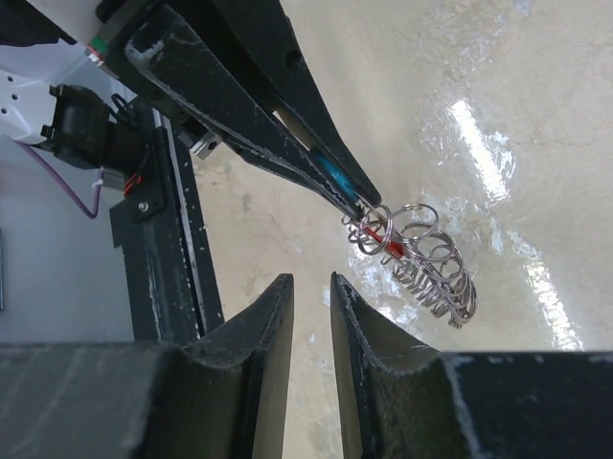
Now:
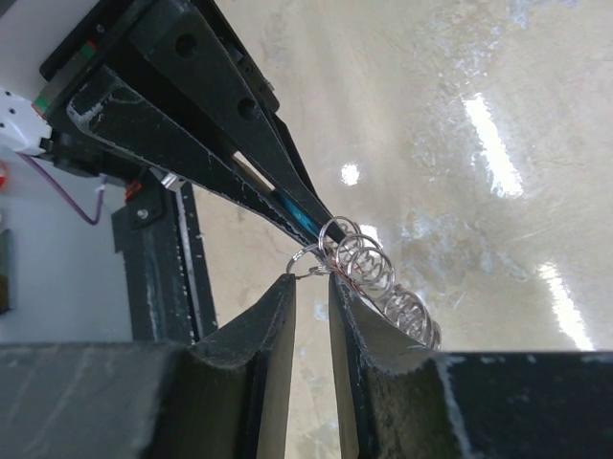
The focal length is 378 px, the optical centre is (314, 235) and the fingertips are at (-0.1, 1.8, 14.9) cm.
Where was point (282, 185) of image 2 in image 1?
[323, 141]
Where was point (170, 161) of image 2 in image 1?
[218, 111]
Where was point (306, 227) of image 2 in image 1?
[344, 187]
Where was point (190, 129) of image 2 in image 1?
[238, 79]
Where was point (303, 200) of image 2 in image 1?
[342, 158]
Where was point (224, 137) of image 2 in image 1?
[269, 90]
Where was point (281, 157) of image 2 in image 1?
[323, 113]
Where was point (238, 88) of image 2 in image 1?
[288, 39]
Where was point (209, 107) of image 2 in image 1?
[261, 56]
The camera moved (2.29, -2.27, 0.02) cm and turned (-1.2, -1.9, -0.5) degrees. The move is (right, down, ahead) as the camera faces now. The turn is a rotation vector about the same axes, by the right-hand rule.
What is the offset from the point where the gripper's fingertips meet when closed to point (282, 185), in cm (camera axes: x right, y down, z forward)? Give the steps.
Same point in image 1: (323, 141)
Lens distortion: small
Corrected for the turn = (323, 141) rotated by (1.2, 1.9, 0.5) degrees = (337, 133)
Parallax in x = 337 − 282 = 55 px
Pixels from centre = 337 − 314 = 23 px
Depth = (focal length × move right − pixels from centre × move ahead) ÷ parallax = (378 × 2.29 − 23 × 0.02) ÷ 55 = (865.62 − 0.46) ÷ 55 = 865.16 ÷ 55 = 15.7 cm
Right of the camera = (x − centre x) × depth ÷ focal length = (282 − 314) × 15.7 ÷ 378 = -1.3 cm
Down from the camera = (y − centre y) × depth ÷ focal length = (185 − 235) × 15.7 ÷ 378 = -2.1 cm
From the fingertips = (right, down, depth) − fingertips = (-1.3, -2.1, 15.7) − (-0.1, 1.8, 14.9) = (-1.2, -3.9, 0.8) cm
Between the fingers? no
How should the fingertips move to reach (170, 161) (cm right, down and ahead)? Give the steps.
Same point in image 1: (218, 111)
Lens distortion: small
Corrected for the turn = (218, 111) rotated by (1.2, 1.9, 0.5) degrees = (232, 102)
Parallax in x = 232 − 170 = 62 px
Pixels from centre = 232 − 314 = -82 px
Depth = (focal length × move right − pixels from centre × move ahead) ÷ parallax = (378 × 2.29 − (-82) × 0.02) ÷ 62 = (865.62 − (-1.64)) ÷ 62 = 867.26 ÷ 62 = 14.0 cm
Right of the camera = (x − centre x) × depth ÷ focal length = (170 − 314) × 14.0 ÷ 378 = -5.3 cm
Down from the camera = (y − centre y) × depth ÷ focal length = (161 − 235) × 14.0 ÷ 378 = -2.7 cm
From the fingertips = (right, down, depth) − fingertips = (-5.3, -2.7, 14.0) − (-0.1, 1.8, 14.9) = (-5.2, -4.5, -0.9) cm
Between the fingers? no
